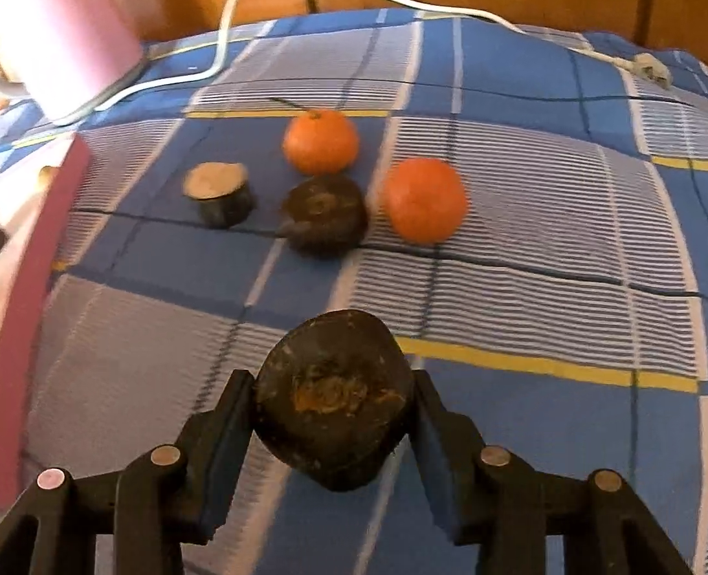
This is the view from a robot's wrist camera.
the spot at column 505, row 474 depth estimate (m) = 0.07
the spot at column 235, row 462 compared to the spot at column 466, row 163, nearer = spot at column 235, row 462
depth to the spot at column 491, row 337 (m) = 0.15
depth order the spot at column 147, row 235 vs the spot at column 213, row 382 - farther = spot at column 147, row 235
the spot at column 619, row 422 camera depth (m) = 0.12
